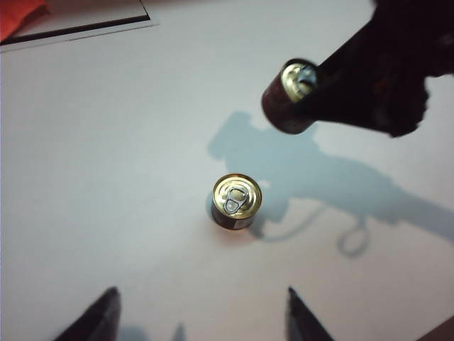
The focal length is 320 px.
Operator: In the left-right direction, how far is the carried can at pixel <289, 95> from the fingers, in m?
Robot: 0.052 meters right.
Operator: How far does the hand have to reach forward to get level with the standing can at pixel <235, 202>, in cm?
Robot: 21.0 centimeters.
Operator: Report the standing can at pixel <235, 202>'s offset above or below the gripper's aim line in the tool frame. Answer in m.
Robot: 0.109 meters down.
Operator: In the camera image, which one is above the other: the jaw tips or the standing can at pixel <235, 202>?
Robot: The standing can at pixel <235, 202>.
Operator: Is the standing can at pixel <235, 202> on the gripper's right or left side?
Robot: Right.
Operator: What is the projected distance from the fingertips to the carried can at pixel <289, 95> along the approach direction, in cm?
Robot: 18.9 centimeters.
